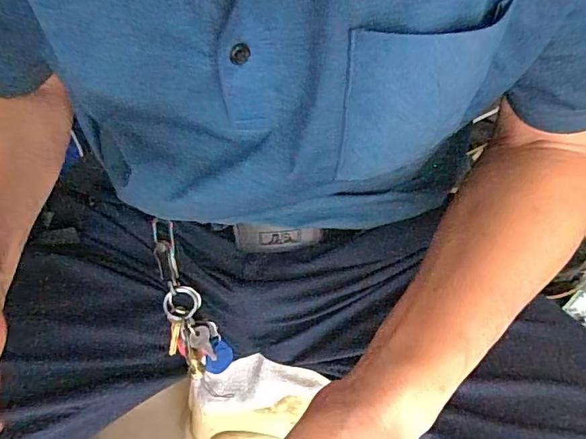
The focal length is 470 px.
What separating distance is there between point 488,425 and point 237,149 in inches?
10.44

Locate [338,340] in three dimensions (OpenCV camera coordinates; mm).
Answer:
(41, 110, 429)

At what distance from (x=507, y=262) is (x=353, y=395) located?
0.397 feet

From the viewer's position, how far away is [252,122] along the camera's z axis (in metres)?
0.273

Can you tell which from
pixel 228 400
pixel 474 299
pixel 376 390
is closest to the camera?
pixel 376 390

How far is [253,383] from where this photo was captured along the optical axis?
50.4cm

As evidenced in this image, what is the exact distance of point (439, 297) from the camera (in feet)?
0.911

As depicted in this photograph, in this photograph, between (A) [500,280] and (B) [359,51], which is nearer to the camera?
(B) [359,51]

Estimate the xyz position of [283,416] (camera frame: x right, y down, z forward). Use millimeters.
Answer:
(-11, 245, 587)

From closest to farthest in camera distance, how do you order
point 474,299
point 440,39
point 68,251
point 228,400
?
point 440,39 → point 474,299 → point 68,251 → point 228,400

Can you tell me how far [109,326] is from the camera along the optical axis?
1.352ft

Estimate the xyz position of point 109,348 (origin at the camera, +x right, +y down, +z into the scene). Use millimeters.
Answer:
(-157, 111, 406)

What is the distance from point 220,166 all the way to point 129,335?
0.701ft

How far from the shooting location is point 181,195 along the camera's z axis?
310mm

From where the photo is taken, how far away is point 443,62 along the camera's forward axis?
0.224 meters

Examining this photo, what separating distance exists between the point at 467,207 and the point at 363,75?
0.144 m

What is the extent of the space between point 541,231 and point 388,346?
12.1 cm

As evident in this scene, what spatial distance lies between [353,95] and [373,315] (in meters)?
0.236

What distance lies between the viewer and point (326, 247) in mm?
403

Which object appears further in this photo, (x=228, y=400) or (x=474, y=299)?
(x=228, y=400)

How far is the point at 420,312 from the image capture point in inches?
10.95

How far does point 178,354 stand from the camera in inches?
17.51

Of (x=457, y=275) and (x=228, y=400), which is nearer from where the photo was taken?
(x=457, y=275)
